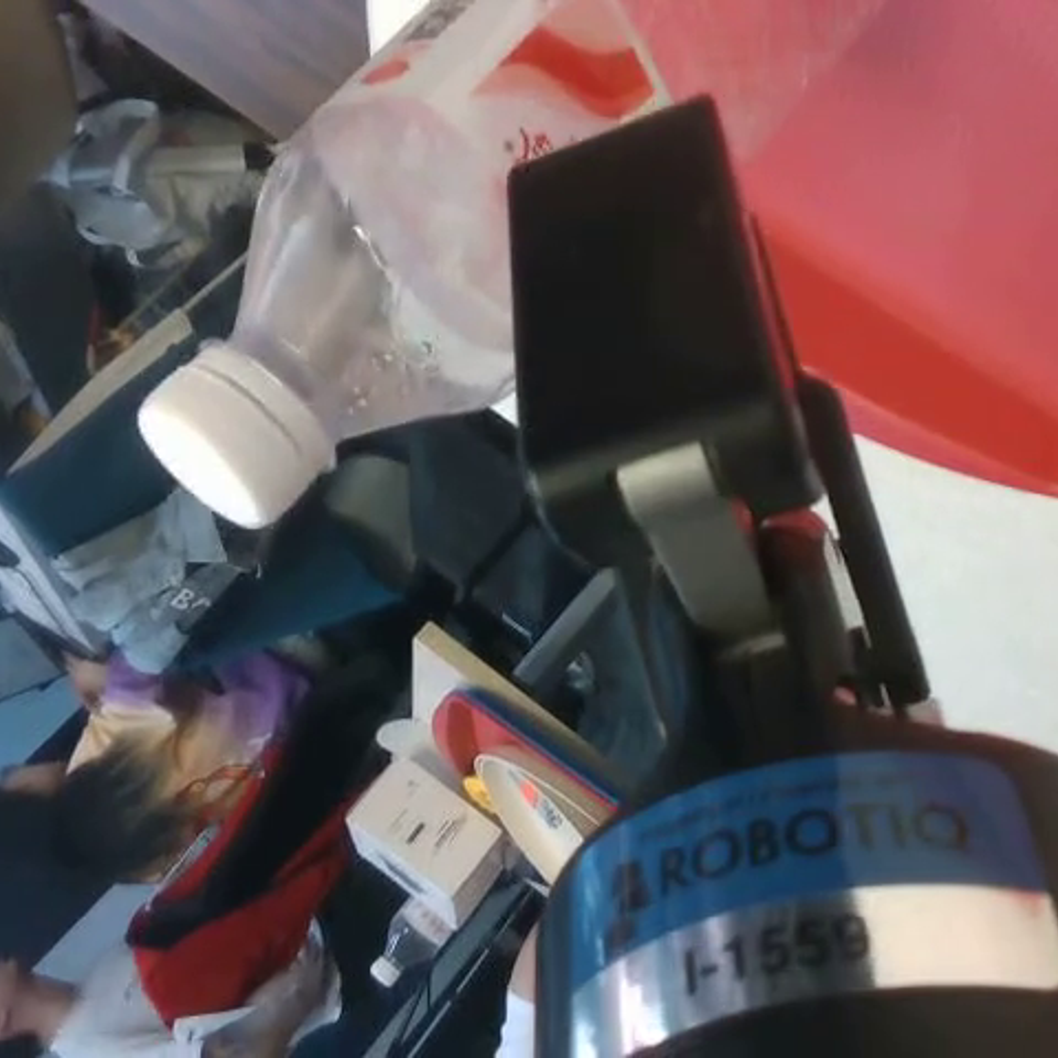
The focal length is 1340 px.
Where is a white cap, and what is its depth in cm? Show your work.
Position in the image: (221, 424)
Endpoints: (174, 373), (297, 496)
Size in pixels = √((297 - 174)² + (496 - 373)²) = 174 px
True size ≈ 3.0 cm
Depth = focal length × true size / size in pixels = 1340 × 3.0 / 174 = 23.1 cm
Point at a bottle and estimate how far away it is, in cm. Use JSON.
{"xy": [417, 935], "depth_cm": 161.2}
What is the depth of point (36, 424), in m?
2.335
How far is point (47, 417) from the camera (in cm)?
235.7
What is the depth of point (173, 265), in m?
2.332
